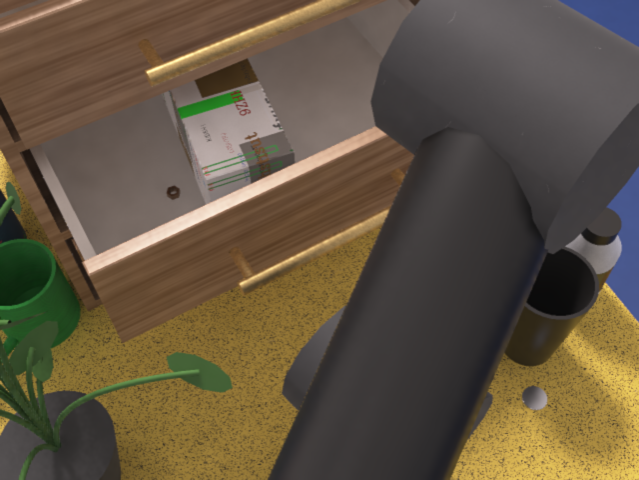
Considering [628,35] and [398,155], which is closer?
[398,155]

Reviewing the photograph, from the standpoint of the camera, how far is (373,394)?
0.968 ft

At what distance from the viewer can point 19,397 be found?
19.58 inches

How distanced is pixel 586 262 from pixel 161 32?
0.361 m

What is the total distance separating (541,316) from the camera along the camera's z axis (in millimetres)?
598

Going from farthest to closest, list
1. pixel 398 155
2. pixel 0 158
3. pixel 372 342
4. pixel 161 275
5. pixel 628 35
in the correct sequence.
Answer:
pixel 628 35 > pixel 0 158 > pixel 398 155 > pixel 161 275 > pixel 372 342

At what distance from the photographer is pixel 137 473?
64.3cm

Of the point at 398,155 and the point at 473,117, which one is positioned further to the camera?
the point at 398,155

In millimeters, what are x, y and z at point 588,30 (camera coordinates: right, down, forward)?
(103, -80, 306)

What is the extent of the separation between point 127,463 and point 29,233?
0.258 m

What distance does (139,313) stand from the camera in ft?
1.823

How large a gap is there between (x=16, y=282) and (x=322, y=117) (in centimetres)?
31.1

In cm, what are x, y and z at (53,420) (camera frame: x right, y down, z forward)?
(-19.6, 13.3, 58.8)

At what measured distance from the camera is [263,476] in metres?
0.640

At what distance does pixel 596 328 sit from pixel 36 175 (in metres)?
0.499

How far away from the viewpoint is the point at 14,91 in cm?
49.3

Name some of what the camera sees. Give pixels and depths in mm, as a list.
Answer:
- coin [534, 398]: 670 mm

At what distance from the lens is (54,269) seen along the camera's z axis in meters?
0.660
